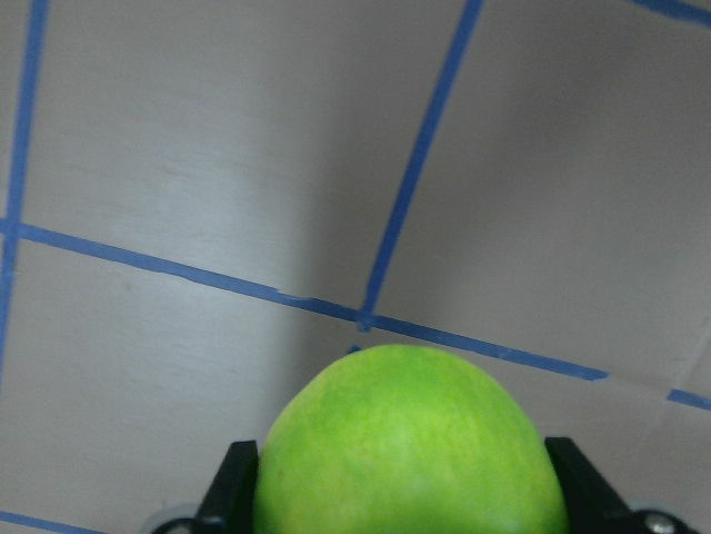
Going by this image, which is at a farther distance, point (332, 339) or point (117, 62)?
point (332, 339)

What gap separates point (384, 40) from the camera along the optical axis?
30.4 cm

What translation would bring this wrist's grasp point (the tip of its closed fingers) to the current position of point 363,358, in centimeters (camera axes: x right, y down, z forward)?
(-1.1, -2.9, 0.3)

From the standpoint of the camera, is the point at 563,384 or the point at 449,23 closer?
the point at 449,23

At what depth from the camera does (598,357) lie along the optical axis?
1.219 feet

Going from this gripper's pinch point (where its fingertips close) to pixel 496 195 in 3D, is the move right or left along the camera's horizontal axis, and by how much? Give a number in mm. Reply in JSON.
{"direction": "right", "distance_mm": 77}

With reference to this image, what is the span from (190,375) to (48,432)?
0.12 m

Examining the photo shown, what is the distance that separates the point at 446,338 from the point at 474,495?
0.24 metres

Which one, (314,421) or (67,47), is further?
(67,47)

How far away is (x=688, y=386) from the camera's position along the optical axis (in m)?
0.38

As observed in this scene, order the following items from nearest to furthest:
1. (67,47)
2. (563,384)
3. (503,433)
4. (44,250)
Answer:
1. (503,433)
2. (67,47)
3. (44,250)
4. (563,384)

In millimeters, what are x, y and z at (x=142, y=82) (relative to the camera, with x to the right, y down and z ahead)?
(-129, -111, 307)

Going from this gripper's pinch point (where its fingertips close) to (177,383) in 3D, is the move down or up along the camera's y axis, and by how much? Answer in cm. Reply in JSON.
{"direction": "down", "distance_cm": 2.4}

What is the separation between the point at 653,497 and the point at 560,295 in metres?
0.20

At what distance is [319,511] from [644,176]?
0.31 meters

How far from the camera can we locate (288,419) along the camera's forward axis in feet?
0.48

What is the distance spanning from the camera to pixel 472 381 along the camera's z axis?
152 millimetres

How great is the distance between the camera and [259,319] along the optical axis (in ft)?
1.17

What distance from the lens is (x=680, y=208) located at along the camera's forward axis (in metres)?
0.34

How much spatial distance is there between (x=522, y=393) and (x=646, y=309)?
0.10 m

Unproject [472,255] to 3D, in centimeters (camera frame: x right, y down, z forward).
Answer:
(7.7, -0.9, 34.6)

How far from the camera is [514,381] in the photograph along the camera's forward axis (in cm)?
37.6

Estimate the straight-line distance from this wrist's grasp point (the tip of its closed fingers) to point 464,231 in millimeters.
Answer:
207

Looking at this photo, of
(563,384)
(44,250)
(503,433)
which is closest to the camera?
(503,433)

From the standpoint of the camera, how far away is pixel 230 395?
1.228 ft

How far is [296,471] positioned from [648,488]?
393 millimetres

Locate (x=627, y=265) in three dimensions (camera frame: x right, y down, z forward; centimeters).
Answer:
(18.3, -0.3, 35.0)
